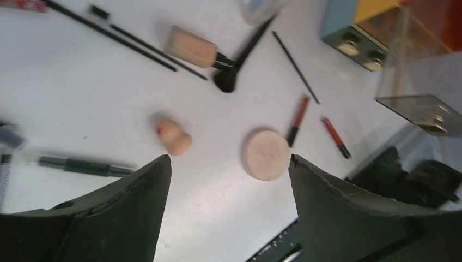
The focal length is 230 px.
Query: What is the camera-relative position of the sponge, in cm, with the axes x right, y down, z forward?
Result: (-7.7, 0.9, 31.4)
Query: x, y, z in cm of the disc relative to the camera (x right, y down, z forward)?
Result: (5.8, 4.0, 40.0)
